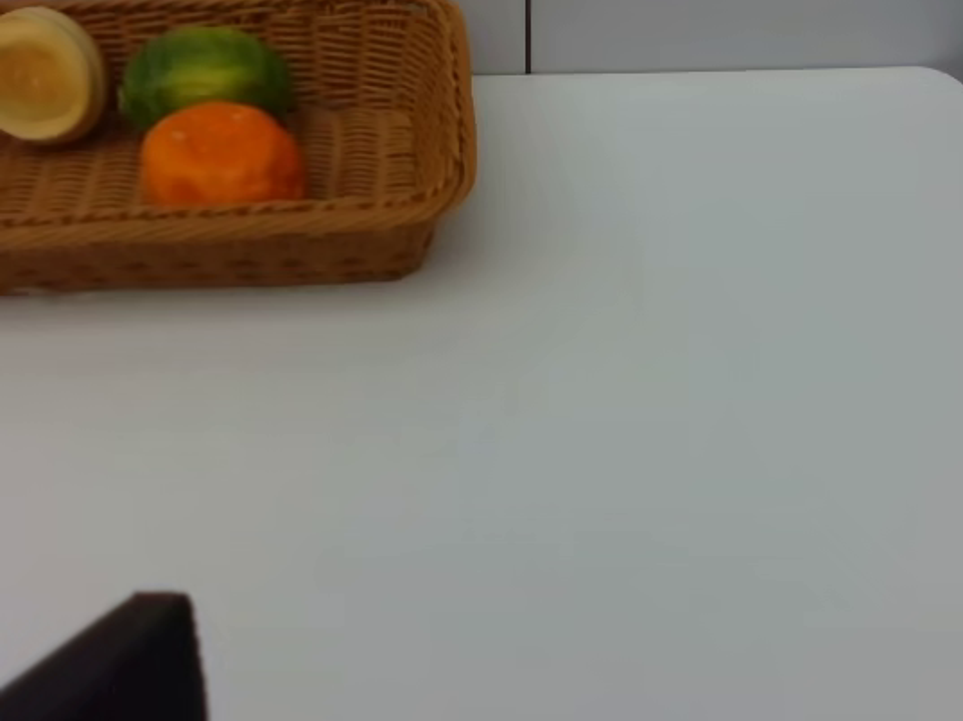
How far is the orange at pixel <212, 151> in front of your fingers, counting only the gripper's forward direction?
0.404 m or so.
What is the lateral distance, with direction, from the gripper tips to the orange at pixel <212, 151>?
Roughly 0.169 m left.
